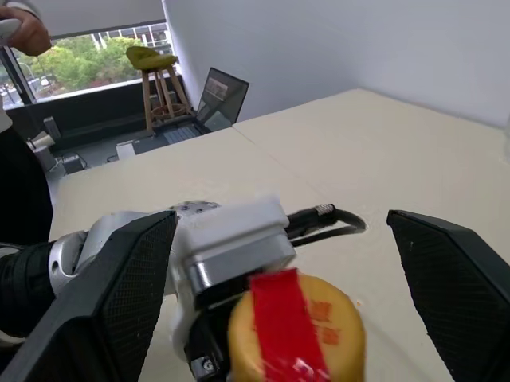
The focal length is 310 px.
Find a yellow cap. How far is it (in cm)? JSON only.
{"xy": [335, 317], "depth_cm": 8.2}
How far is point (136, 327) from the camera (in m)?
0.072
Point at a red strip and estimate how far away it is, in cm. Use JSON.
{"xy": [288, 338], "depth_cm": 8.0}
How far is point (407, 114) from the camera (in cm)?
68.5
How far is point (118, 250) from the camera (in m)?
0.071
